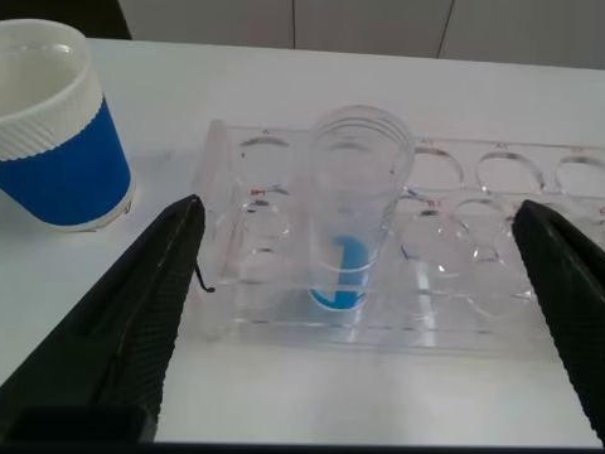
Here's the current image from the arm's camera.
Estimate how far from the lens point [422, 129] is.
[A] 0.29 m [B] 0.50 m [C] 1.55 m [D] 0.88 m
A
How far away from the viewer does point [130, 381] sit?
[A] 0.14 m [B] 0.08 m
B
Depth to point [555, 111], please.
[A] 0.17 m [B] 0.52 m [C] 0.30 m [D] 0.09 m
C
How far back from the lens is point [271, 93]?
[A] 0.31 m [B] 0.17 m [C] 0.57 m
A
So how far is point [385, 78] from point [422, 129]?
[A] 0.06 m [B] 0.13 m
A
